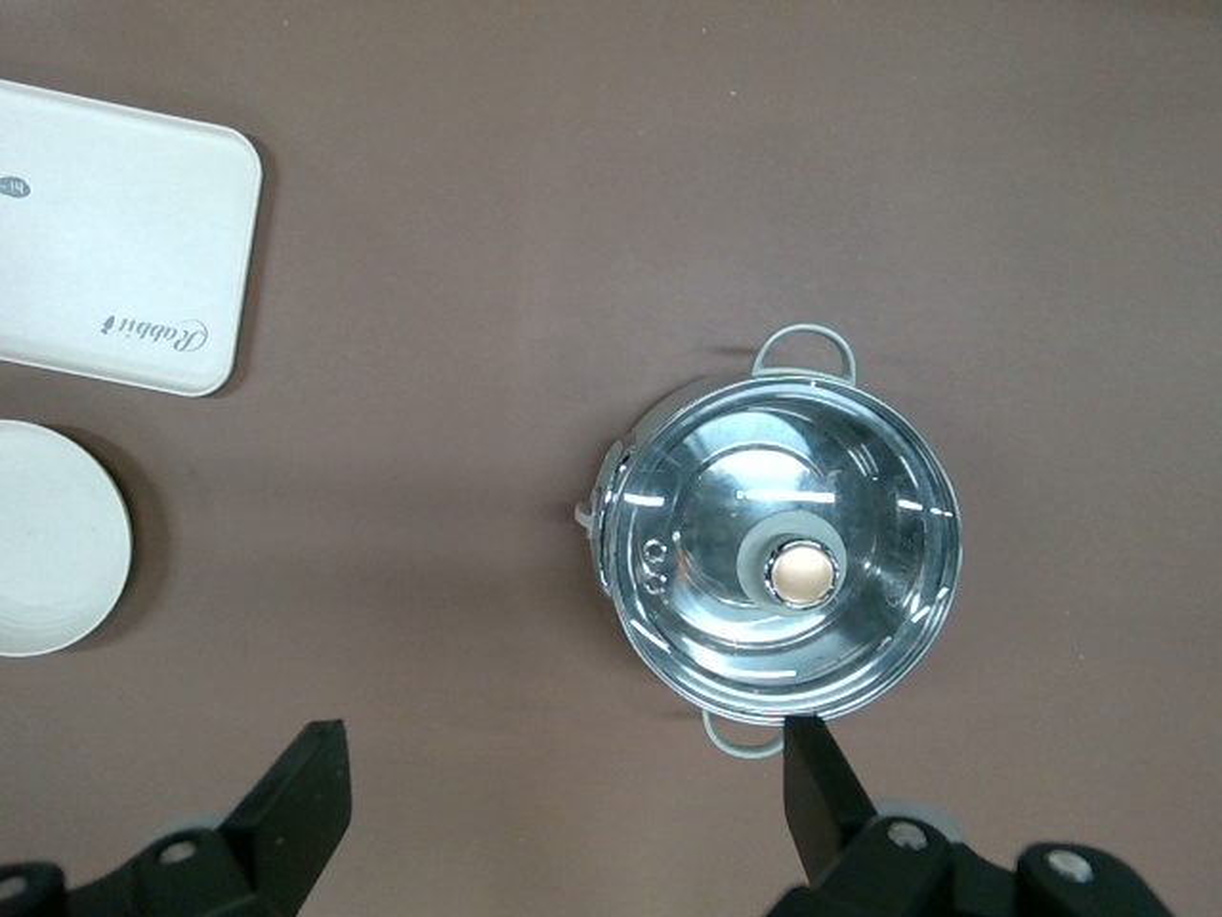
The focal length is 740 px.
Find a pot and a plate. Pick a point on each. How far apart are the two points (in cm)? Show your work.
Pot: pixel (770, 520), depth: about 47.3 cm
Plate: pixel (65, 526), depth: about 62.3 cm
Gap across the image: about 56.8 cm
Depth gap = 62.3 - 47.3 = 15.0 cm
Straight-line distance = sqrt(gap across the image^2 + depth gap^2) = sqrt(56.8^2 + 15.0^2) = 58.7 cm
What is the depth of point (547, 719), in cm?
64.7
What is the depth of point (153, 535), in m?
0.631
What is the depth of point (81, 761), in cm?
64.9
